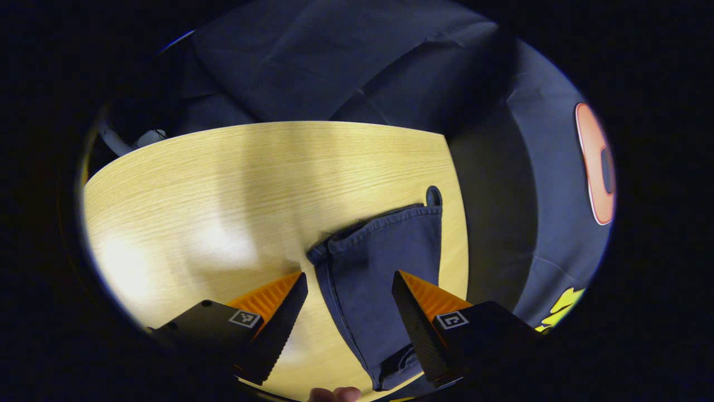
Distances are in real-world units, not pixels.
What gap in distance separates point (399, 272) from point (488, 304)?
84 mm

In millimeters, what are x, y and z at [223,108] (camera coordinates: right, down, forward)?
(-524, -433, 463)

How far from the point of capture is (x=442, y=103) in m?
0.32

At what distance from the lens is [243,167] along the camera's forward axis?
13.1 centimetres

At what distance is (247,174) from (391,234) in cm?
16.9

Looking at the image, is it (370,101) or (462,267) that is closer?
(462,267)

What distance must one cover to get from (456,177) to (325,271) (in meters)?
0.36

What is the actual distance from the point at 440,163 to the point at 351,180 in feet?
0.74

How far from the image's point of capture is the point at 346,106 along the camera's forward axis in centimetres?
44.9

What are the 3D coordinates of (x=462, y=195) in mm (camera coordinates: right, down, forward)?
(250, -24, 367)

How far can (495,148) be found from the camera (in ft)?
0.83

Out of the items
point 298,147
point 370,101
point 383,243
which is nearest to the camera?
point 298,147

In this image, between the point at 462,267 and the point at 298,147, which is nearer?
the point at 298,147

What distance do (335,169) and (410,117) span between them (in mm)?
357

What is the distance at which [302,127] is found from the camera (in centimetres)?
16.5

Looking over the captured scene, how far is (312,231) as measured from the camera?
0.16 meters

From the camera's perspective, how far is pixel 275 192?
0.15 m

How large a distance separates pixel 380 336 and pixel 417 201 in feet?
0.77

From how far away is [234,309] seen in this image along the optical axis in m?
0.06

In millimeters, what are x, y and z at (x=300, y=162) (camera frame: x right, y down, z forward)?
(-54, -46, 162)

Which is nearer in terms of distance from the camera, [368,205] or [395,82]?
[368,205]

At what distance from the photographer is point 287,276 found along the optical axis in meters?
0.13

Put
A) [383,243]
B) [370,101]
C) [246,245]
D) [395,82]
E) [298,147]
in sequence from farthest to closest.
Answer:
[370,101] → [395,82] → [383,243] → [298,147] → [246,245]
